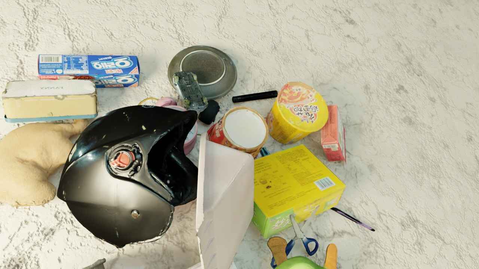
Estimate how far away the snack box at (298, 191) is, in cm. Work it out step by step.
Opposite edges: (252, 221), (340, 179)
True size across the view ≈ 21.6 cm
Apparent size = √((340 - 252)² + (221 - 179)²) = 98 px
Focal length ≈ 340 px
Depth = focal length × true size / apparent size = 340 × 21.6 / 98 = 74.9 cm
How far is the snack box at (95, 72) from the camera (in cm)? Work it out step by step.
Opposite edges: (37, 70), (139, 72)
True size across the view ≈ 22.9 cm
Apparent size = √((139 - 37)² + (72 - 70)²) = 102 px
Depth = focal length × true size / apparent size = 340 × 22.9 / 102 = 76.3 cm
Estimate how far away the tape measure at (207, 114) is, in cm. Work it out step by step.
Opposite edges: (215, 100), (203, 123)
True size across the view ≈ 6.1 cm
Apparent size = √((215 - 203)² + (123 - 100)²) = 26 px
Depth = focal length × true size / apparent size = 340 × 6.1 / 26 = 79.8 cm
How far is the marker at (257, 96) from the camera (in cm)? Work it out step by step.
Opposite edges: (231, 100), (277, 93)
True size across the view ≈ 12.4 cm
Apparent size = √((277 - 231)² + (100 - 93)²) = 47 px
Depth = focal length × true size / apparent size = 340 × 12.4 / 47 = 89.7 cm
